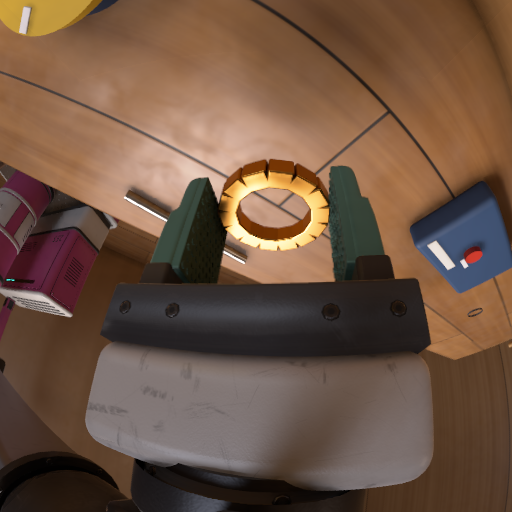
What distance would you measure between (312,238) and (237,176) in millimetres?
54

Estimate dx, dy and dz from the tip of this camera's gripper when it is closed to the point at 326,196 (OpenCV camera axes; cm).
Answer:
(2.4, 0.0, -1.2)

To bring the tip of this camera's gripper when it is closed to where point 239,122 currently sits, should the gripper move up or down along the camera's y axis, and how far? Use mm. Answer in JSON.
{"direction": "up", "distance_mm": 62}

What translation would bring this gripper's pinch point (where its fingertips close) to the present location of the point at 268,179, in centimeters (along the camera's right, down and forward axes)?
(-0.3, -0.5, -1.9)

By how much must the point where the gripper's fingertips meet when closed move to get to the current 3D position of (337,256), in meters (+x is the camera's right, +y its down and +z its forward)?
(0.024, 0.028, -0.029)

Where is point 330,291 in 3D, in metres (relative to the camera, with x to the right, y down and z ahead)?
(0.019, 0.009, 0.065)

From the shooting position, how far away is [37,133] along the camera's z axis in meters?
0.16

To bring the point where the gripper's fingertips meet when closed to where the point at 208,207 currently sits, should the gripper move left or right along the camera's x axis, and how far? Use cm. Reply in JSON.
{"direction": "left", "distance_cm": 3.1}

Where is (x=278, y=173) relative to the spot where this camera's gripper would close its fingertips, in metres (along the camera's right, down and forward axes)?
(0.001, -0.007, -0.022)

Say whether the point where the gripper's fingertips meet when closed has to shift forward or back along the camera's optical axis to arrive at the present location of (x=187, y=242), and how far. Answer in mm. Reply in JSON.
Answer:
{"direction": "back", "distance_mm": 32}

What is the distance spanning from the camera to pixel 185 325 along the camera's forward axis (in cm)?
6.7

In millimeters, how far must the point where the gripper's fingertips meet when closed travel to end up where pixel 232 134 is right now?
73

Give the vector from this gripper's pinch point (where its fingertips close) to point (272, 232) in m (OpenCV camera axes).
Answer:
(0.001, 0.015, 0.018)

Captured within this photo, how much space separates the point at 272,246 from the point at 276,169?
0.05 metres

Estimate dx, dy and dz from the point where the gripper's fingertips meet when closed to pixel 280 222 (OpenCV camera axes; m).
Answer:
(0.014, -0.003, 0.108)

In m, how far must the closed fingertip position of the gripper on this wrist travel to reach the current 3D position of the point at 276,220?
0.11

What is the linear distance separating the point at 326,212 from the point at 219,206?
2.06 inches

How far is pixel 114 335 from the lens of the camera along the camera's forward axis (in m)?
0.07

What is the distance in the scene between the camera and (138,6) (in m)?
0.09

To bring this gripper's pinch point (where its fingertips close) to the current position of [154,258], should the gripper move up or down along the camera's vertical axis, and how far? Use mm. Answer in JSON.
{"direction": "down", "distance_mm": 29}
